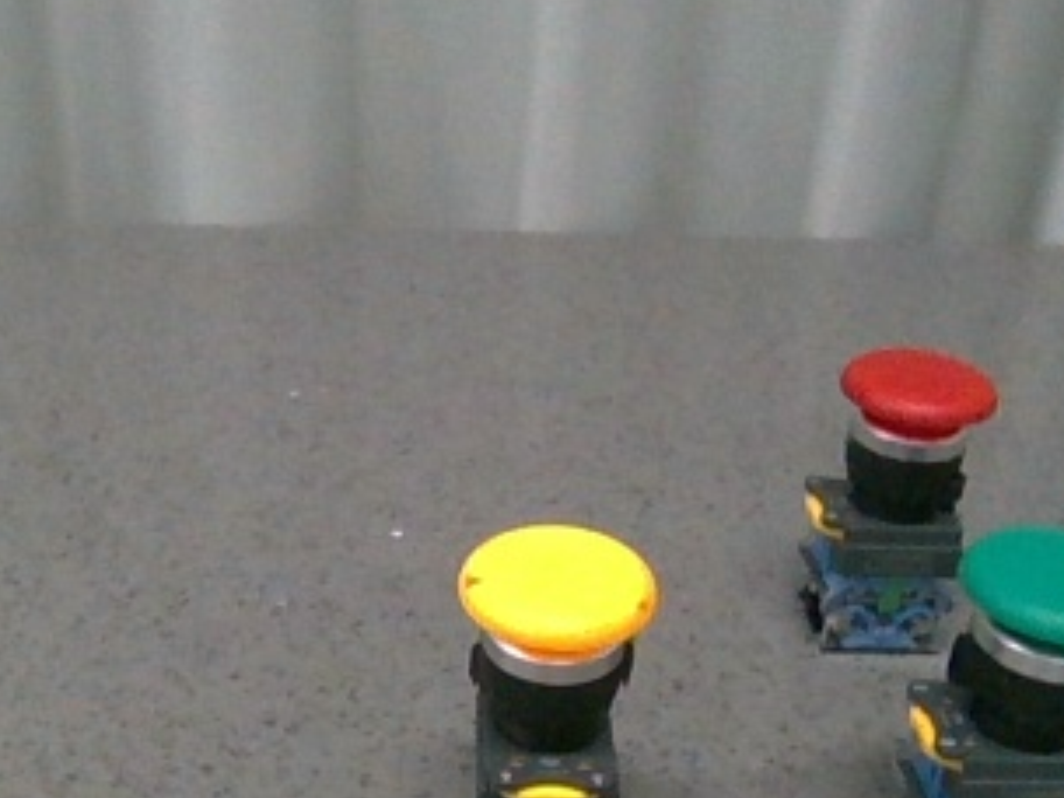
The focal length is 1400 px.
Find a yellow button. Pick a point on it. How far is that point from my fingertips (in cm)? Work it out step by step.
Where the fingertips would meet: at (529, 750), depth ≈ 10.2 cm
Yellow button: at (554, 589), depth ≈ 26.9 cm
Forward = object depth - fingertip depth = 26.9 - 10.2 = 16.7 cm
Right of the fingertips ≈ 2.2 cm
Down from the fingertips ≈ -0.1 cm
Total distance = sqrt(forward^2 + right^2 + down^2) = sqrt(16.7^2 + 2.2^2 + (-0.1)^2) = 16.8 cm
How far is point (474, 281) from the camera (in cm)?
62.4
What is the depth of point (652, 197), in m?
0.678
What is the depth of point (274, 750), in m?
0.339
